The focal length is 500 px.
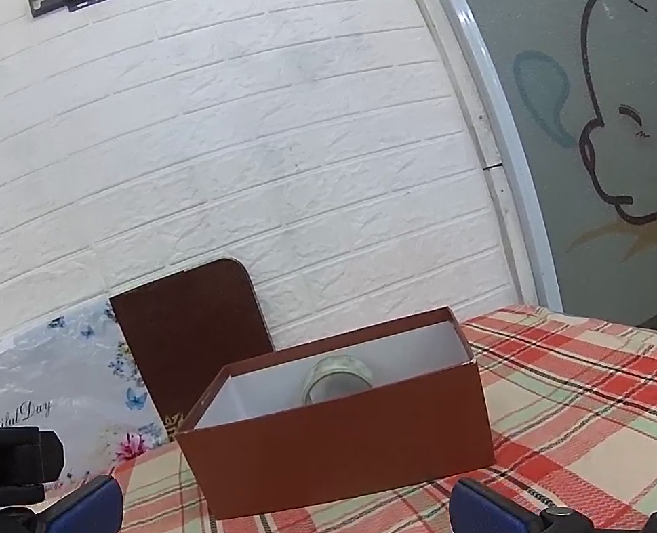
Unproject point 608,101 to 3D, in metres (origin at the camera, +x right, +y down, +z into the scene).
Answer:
(0.643, -0.408, 0.995)

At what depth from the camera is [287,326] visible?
0.802 meters

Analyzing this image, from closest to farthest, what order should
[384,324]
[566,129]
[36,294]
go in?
[384,324] < [36,294] < [566,129]

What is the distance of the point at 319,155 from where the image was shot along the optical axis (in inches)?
32.40

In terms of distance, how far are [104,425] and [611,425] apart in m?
0.683

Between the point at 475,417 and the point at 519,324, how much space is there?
1.221ft

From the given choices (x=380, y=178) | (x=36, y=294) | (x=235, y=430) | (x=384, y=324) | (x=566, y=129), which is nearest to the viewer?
(x=235, y=430)

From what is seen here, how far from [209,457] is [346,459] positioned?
0.420 feet

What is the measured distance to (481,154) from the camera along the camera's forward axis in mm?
904

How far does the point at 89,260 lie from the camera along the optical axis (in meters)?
0.715

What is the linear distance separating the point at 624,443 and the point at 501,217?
24.38 inches

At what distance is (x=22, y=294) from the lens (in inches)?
26.80

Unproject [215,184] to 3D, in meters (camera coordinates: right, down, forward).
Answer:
(-0.174, -0.132, 0.775)

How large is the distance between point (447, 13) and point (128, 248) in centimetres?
72.8

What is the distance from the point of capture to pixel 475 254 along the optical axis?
0.905 meters

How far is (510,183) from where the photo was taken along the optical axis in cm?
90.2

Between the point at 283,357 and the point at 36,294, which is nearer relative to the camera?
the point at 283,357

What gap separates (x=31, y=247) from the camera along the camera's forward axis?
688mm

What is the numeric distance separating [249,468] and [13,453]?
1.184 ft

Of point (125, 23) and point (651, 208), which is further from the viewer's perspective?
point (651, 208)

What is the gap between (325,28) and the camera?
32.74 inches

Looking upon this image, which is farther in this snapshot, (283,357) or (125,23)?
(125,23)

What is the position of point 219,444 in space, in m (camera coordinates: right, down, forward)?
(-0.098, 0.159, 0.426)
